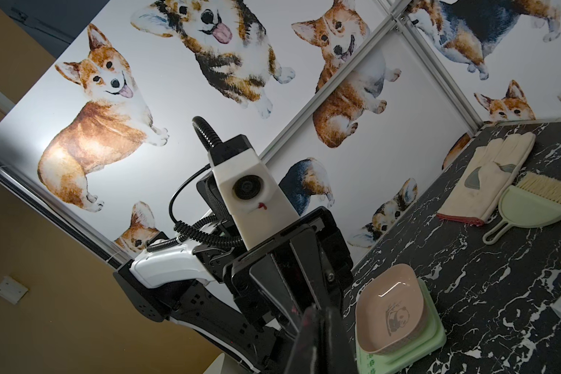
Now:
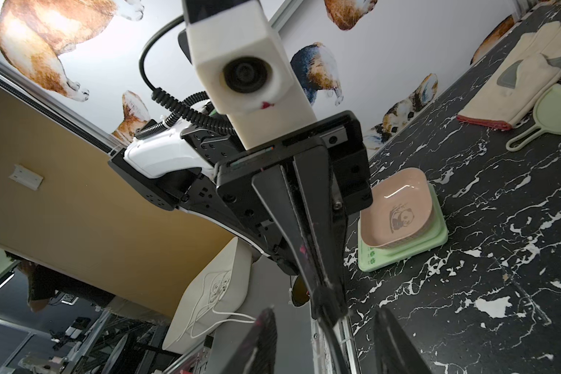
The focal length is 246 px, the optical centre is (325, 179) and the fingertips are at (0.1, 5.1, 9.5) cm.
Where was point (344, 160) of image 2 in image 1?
[327, 240]
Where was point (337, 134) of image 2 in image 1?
[316, 224]
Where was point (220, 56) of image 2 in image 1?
[231, 178]
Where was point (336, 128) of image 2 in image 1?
[315, 219]
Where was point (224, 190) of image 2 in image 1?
[236, 279]
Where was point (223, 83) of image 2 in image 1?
[234, 195]
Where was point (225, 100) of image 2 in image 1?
[234, 205]
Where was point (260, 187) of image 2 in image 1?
[257, 274]
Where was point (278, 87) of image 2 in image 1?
[267, 191]
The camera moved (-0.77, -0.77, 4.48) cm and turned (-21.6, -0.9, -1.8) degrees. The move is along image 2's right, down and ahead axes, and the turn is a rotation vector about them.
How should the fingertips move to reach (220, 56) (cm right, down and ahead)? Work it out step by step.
Match in image 1: (231, 178)
Lens distortion: small, but non-square pixels can throw off triangulation
Depth by eye ~ 8.5 cm
Right of the camera ~ -3.6 cm
Down from the camera ~ -4.0 cm
From the fingertips = (right, down, depth) - fingertips = (-3.6, -4.0, 8.5) - (0.1, 5.1, 9.5) = (-3.7, -9.1, -1.0) cm
Between the fingers? no
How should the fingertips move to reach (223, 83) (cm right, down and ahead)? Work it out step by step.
Match in image 1: (234, 195)
Lens distortion: small, but non-square pixels can throw off triangulation
Depth by eye ~ 9.4 cm
Right of the camera ~ -3.9 cm
Down from the camera ~ -3.5 cm
From the fingertips = (right, down, depth) - fingertips = (-3.9, -3.5, 9.4) - (0.1, 5.1, 9.5) = (-4.0, -8.6, -0.1) cm
Between the fingers? no
